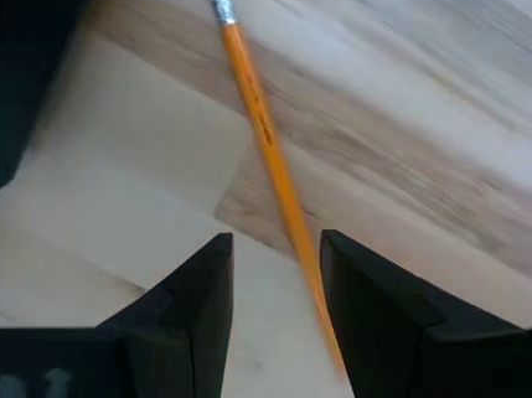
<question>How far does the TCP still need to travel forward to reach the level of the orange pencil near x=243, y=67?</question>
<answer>Approx. 6.4 centimetres.</answer>
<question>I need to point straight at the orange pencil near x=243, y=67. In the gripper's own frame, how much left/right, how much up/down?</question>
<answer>Left by 0.8 centimetres, up by 4.3 centimetres.</answer>
